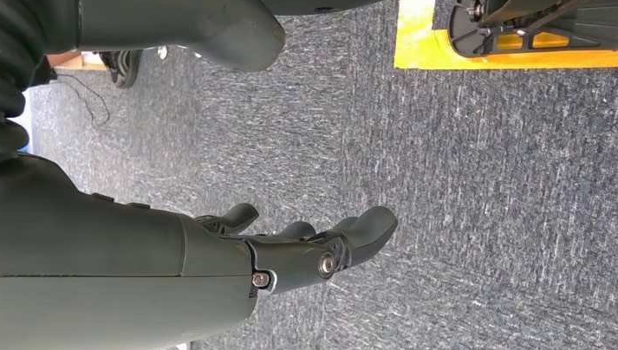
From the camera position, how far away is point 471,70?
517mm

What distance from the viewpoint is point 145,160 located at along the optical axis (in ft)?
3.750

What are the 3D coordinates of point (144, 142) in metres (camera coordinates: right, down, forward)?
(-0.513, -0.101, 1.136)

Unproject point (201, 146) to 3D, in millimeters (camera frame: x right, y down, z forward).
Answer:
(-275, -72, 939)

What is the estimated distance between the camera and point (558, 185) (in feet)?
1.536

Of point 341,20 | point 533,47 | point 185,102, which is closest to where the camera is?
point 533,47

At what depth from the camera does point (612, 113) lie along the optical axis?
1.410 ft

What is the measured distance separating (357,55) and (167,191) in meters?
0.709

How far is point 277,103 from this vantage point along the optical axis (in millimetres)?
755

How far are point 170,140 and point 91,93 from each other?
57.9 cm

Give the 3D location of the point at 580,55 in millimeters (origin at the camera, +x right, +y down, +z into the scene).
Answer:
(309, -137, 438)

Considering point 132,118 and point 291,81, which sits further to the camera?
point 132,118

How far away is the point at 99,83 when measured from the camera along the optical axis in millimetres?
1307

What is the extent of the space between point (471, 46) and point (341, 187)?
11.95 inches

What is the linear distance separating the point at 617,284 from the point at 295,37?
60.4cm

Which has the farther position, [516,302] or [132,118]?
[132,118]

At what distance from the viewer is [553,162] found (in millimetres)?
469

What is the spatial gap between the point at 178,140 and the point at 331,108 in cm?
52.2

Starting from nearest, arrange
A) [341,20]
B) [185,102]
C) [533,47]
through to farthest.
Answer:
1. [533,47]
2. [341,20]
3. [185,102]

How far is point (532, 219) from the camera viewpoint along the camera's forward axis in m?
0.489

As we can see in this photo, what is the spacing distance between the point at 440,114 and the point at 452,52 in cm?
8.6

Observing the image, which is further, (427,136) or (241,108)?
(241,108)

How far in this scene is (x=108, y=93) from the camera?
1.266 metres
